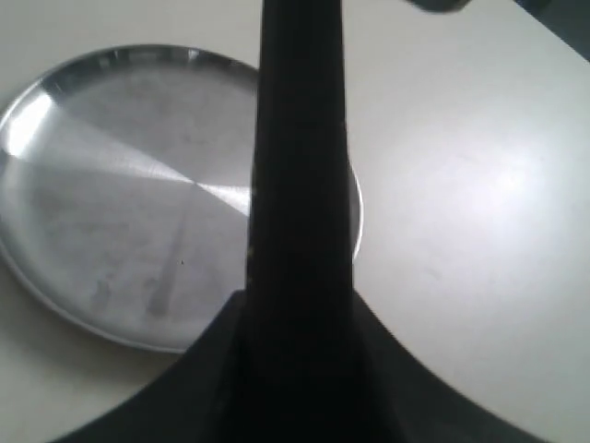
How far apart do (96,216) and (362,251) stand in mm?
194

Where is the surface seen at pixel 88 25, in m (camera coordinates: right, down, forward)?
(-0.182, -0.156, 0.408)

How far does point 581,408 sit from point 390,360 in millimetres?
348

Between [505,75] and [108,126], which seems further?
[505,75]

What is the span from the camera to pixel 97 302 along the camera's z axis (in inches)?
10.60

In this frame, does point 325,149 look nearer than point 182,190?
Yes

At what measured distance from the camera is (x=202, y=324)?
28.1 cm

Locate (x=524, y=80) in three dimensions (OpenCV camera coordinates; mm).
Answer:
(295, -153, 585)

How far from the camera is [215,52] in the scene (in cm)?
43.2

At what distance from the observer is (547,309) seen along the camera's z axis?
38.3 cm

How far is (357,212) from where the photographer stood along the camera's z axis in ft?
1.194

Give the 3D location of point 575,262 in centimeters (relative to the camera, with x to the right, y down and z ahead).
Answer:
(26.2, 5.7, 42.6)

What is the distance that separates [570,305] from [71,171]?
0.413 meters

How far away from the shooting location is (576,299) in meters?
0.400

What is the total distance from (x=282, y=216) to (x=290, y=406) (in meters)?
0.037

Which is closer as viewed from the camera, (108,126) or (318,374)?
(318,374)

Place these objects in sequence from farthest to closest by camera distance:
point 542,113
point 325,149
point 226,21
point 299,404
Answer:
1. point 542,113
2. point 226,21
3. point 325,149
4. point 299,404

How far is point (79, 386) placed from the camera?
0.247 meters

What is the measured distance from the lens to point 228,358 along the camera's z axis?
8.2 cm

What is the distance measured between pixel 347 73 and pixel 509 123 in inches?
7.85

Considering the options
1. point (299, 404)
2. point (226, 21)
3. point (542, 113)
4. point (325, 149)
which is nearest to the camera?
point (299, 404)

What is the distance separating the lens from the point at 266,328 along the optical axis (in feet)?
0.296

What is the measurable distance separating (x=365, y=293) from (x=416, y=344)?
0.050 metres
